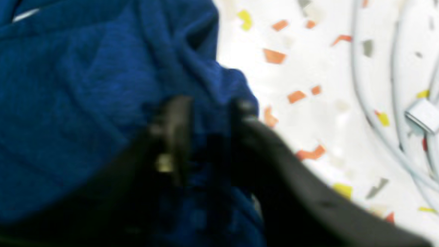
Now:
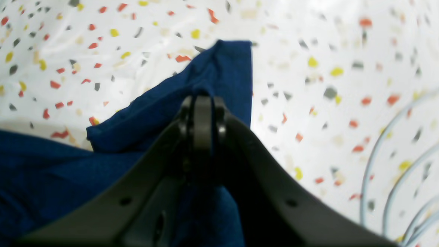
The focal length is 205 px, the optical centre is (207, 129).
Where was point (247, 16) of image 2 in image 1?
out of view
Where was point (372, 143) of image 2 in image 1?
out of view
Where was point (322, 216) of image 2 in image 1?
on the gripper
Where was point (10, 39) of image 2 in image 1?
out of view
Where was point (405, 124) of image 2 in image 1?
out of view
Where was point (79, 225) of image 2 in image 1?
on the gripper
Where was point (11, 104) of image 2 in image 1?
out of view
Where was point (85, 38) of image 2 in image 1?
out of view
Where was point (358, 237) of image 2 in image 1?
on the gripper
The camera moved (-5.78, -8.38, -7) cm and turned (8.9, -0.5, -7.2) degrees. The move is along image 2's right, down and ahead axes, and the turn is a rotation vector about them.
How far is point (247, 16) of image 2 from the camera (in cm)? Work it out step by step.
Same point in image 1: out of view, so can't triangulate
Depth by eye ≈ 22.5 cm
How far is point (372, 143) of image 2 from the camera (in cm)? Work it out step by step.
Same point in image 1: out of view, so can't triangulate
Depth by eye ≈ 19.7 cm
